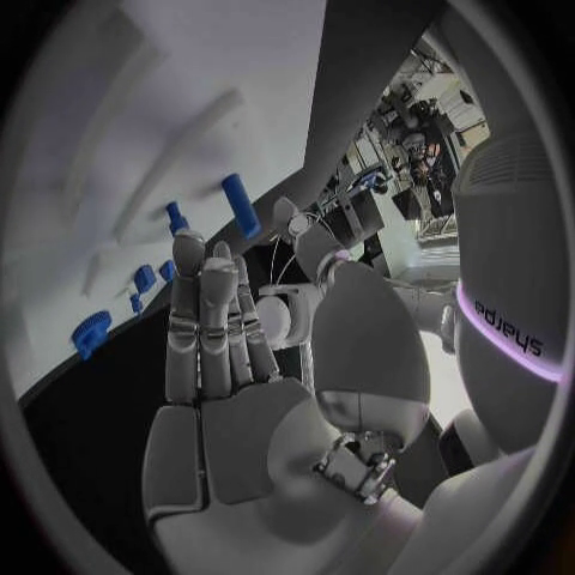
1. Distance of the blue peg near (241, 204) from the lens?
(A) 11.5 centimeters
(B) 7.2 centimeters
(A)
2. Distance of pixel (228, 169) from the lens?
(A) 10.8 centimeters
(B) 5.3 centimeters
(A)
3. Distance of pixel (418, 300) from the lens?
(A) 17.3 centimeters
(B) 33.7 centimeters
(B)
